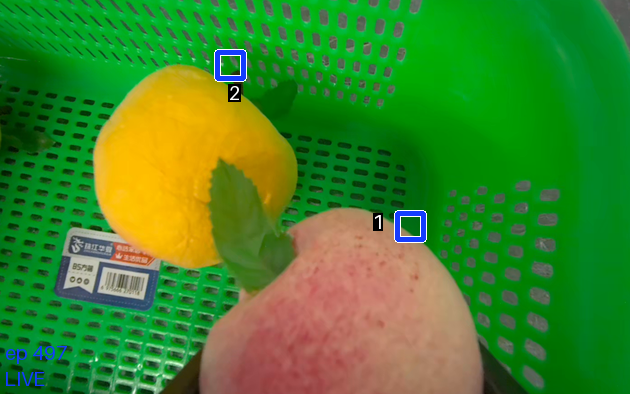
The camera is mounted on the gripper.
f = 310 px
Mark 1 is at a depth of 16 cm.
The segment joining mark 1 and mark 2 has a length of 12 cm.
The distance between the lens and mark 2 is 15 cm.
